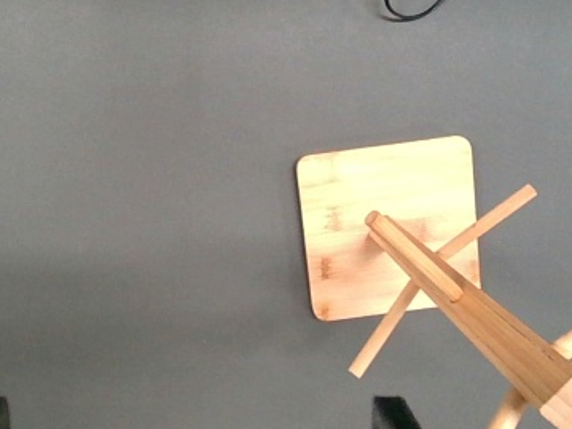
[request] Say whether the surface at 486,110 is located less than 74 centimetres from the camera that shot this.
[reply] yes
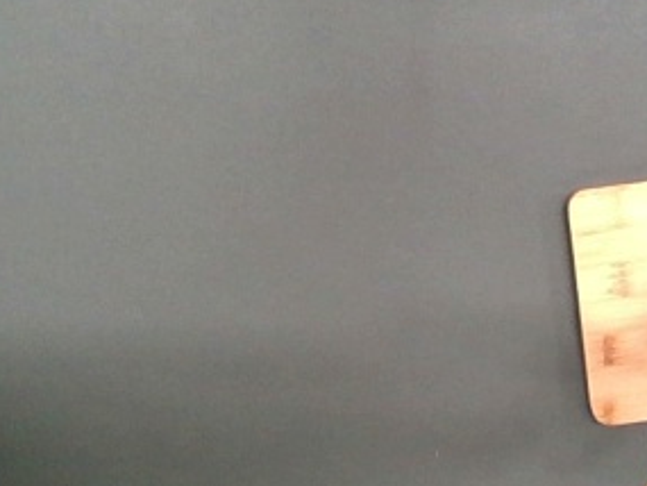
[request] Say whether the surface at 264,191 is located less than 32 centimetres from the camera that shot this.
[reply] no
